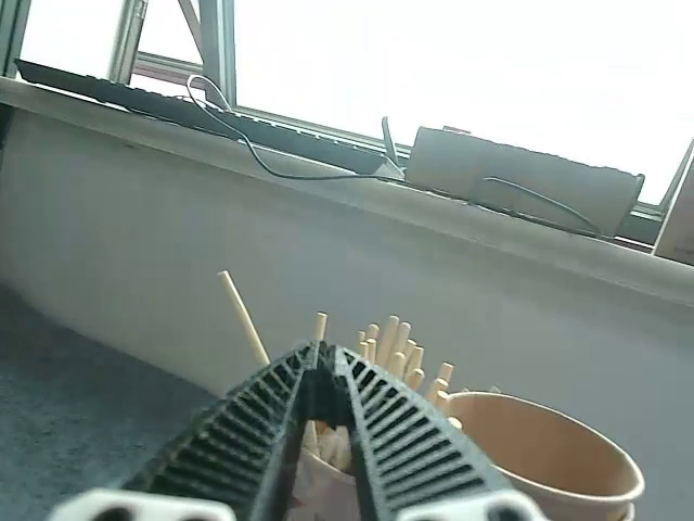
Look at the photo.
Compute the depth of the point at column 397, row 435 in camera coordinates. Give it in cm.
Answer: 9.3 centimeters
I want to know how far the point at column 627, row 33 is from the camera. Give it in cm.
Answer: 65.1 centimeters
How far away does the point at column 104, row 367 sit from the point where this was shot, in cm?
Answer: 53.1 centimeters
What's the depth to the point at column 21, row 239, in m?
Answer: 0.607 meters
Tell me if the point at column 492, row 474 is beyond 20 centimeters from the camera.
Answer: No
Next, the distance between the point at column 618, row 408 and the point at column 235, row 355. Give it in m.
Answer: 0.367 meters
